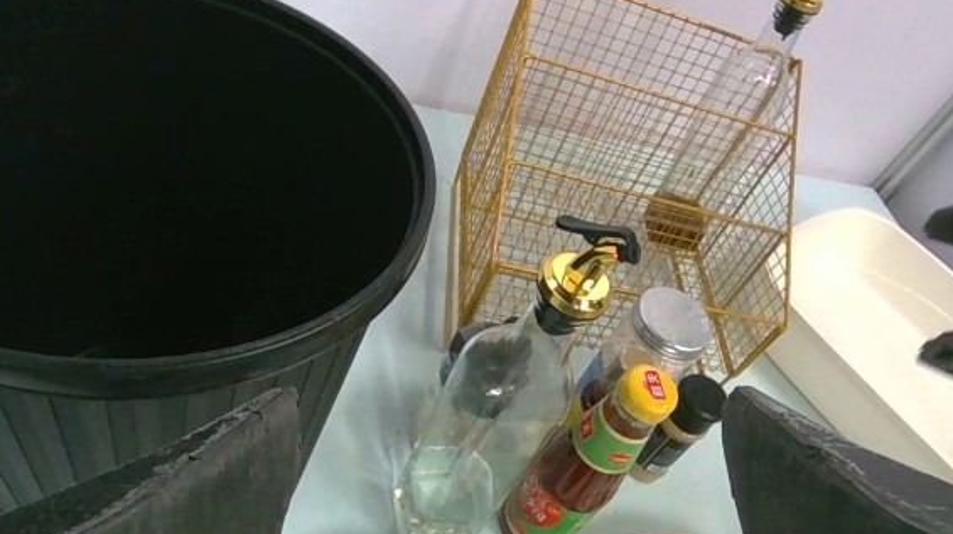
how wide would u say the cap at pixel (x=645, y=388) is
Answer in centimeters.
3 centimeters.
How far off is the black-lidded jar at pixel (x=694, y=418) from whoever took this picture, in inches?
21 inches.
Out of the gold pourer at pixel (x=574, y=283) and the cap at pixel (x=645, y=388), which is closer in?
The gold pourer.
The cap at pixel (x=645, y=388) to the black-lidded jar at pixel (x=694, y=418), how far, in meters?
0.15 meters.
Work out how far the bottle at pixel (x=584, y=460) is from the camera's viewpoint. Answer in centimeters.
43 centimeters.
